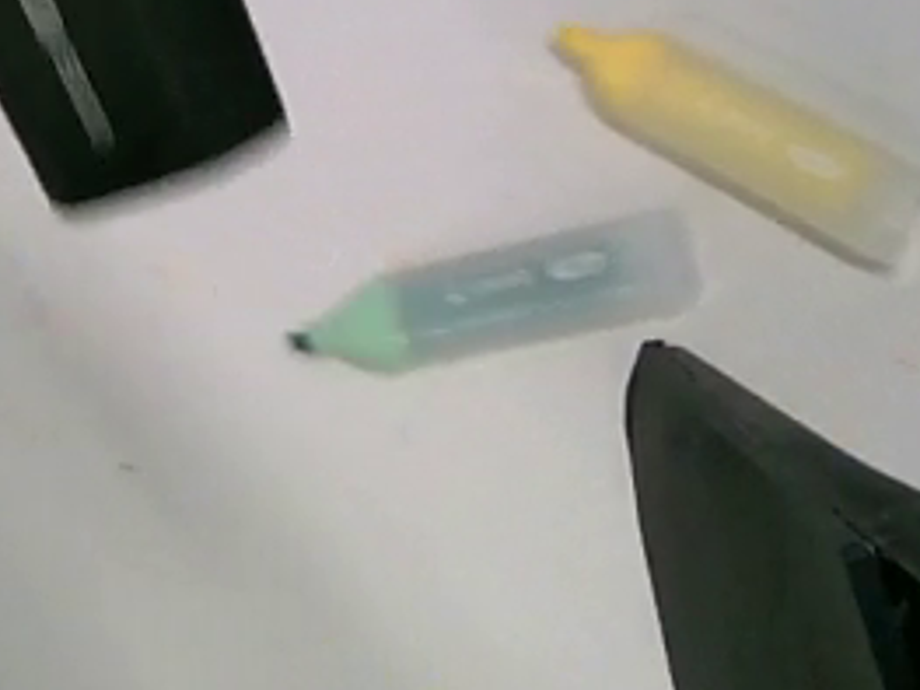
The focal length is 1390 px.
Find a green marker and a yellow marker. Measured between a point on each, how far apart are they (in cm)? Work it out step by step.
Green marker: pixel (627, 267), depth ≈ 32.2 cm
Yellow marker: pixel (760, 145), depth ≈ 31.9 cm
Difference in the image plane ≈ 4.1 cm
Depth difference = 32.2 - 31.9 = 0.3 cm
Straight-line distance = sqrt(difference in the image plane^2 + depth difference^2) = sqrt(4.1^2 + 0.3^2) = 4.1 cm
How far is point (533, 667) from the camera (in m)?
0.309
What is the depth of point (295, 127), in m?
0.381
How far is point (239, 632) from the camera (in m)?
0.337
